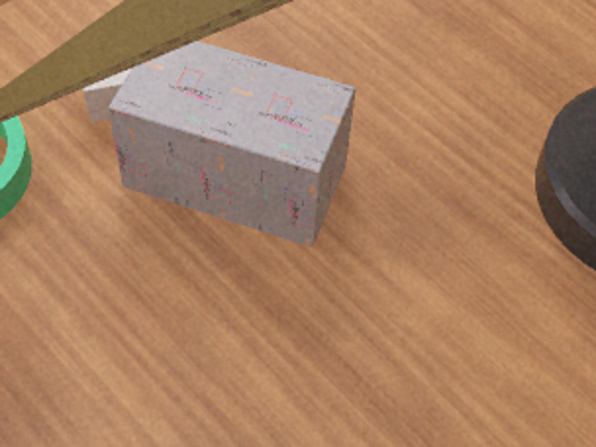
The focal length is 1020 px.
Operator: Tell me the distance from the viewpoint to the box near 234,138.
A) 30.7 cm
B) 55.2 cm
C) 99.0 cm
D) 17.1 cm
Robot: B
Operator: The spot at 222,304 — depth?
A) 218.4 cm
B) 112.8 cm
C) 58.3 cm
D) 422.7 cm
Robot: C
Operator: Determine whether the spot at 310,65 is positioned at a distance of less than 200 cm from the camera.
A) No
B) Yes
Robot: B
